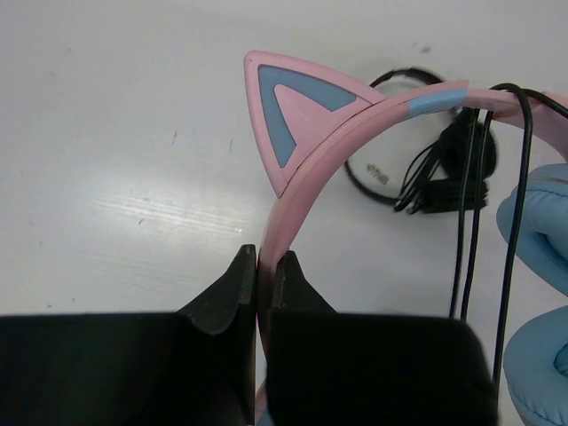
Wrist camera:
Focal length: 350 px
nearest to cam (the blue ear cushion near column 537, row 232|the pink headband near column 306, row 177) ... The pink headband.
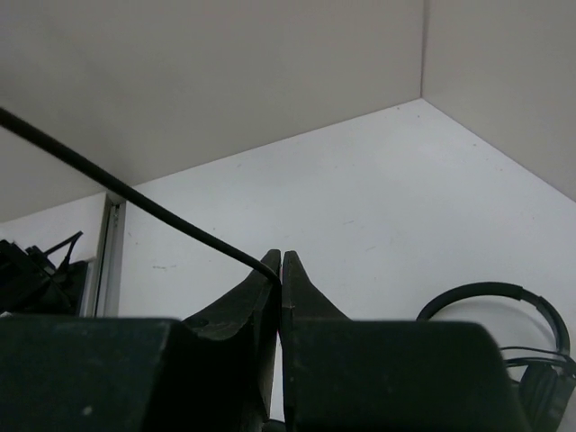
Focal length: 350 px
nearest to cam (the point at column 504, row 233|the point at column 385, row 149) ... The point at column 504, row 233.
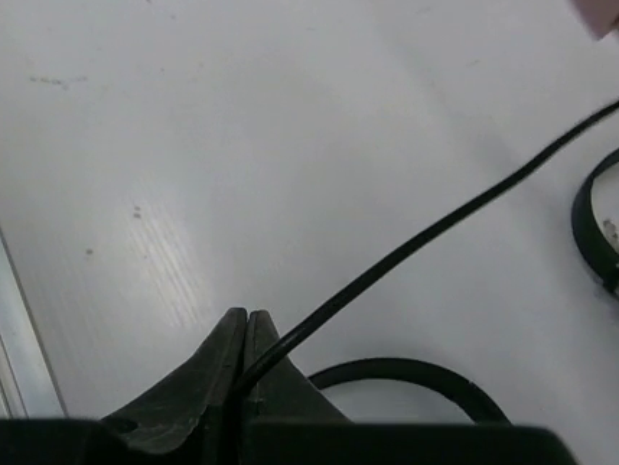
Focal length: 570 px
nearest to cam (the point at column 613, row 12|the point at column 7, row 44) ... The point at column 613, row 12.
